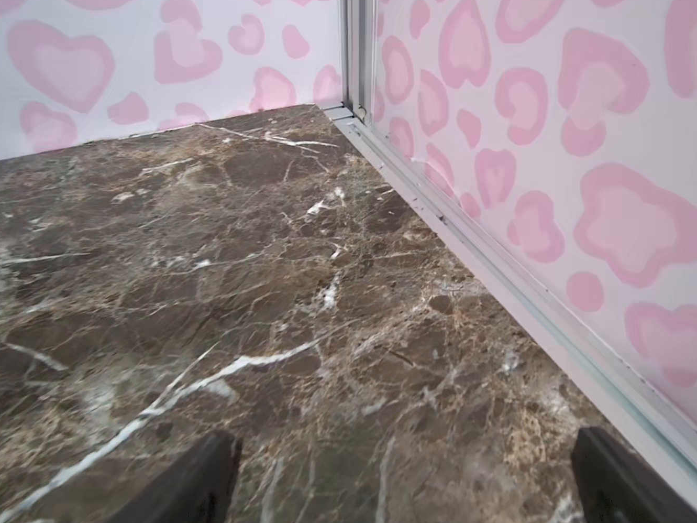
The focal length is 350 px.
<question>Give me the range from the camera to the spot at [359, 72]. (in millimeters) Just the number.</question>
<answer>470</answer>
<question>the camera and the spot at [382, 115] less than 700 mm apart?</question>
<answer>yes</answer>
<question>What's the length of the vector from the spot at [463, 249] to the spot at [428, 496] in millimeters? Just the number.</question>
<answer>168</answer>
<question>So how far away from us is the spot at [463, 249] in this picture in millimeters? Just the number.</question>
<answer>280</answer>
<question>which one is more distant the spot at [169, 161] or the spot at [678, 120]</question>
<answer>spot at [169, 161]</answer>
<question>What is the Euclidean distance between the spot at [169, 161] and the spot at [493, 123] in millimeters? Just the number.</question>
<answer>310</answer>
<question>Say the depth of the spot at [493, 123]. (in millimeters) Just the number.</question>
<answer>316</answer>
